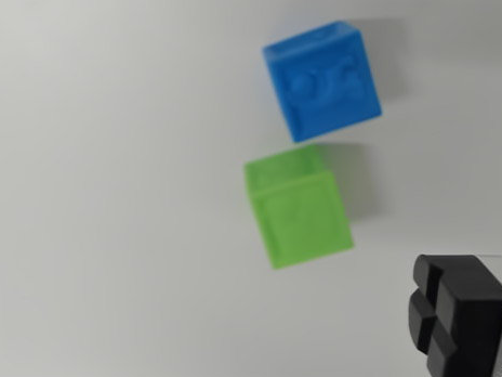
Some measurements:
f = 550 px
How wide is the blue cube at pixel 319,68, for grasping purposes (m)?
0.054 metres

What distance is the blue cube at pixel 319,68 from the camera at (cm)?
32.1 centimetres

